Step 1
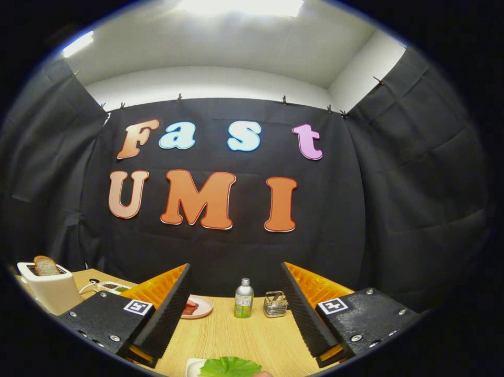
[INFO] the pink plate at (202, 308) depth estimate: 46 cm
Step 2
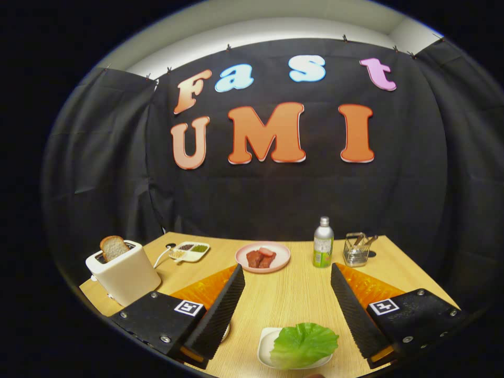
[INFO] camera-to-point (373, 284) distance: 8 cm
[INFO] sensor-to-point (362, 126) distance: 60 cm
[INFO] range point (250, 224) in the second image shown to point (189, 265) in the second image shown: 40 cm
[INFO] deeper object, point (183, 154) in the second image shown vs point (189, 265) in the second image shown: point (183, 154) in the second image shown
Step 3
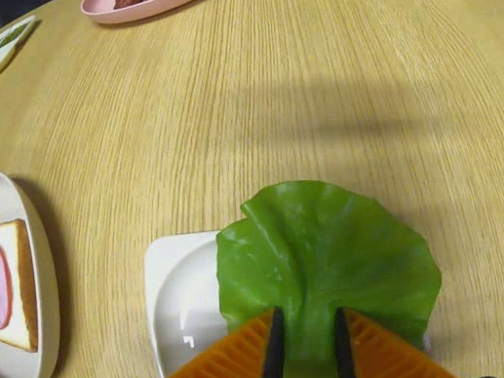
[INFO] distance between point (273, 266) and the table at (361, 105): 13 cm
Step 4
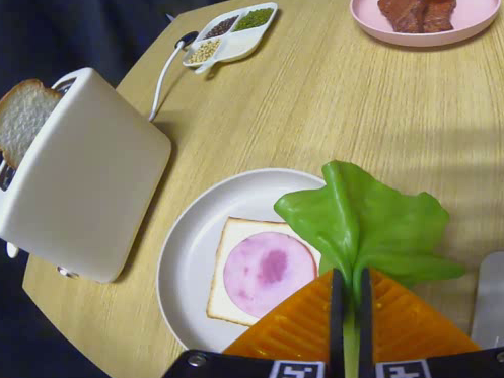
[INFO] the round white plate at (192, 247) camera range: 31 cm
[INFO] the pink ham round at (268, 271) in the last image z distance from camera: 23 cm
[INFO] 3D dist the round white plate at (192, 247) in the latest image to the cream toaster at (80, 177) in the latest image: 14 cm
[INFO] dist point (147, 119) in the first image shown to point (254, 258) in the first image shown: 120 cm
